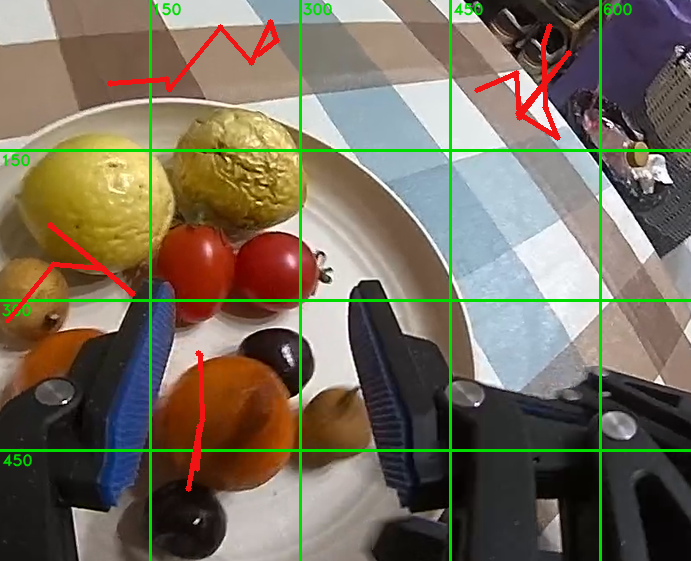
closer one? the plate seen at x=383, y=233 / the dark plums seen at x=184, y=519 The dark plums
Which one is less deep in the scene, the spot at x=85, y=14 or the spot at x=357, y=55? The spot at x=85, y=14
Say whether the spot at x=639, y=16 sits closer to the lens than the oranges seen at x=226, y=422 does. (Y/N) N
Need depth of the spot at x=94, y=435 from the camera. Approx. 7.4 centimeters
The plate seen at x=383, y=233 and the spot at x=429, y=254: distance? Approx. 2.3 centimeters
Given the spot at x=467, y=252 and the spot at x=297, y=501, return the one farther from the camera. The spot at x=467, y=252
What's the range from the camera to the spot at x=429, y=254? Approx. 22.5 centimeters
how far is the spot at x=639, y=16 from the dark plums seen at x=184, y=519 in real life Approx. 146.1 centimeters
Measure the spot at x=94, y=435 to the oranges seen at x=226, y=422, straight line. Approx. 6.3 centimeters
